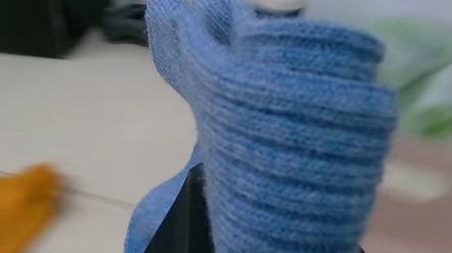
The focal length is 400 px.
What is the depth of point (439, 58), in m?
0.412
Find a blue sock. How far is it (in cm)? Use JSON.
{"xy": [296, 122], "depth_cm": 5.1}
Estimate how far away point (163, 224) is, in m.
0.072
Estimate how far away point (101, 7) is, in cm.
63.7
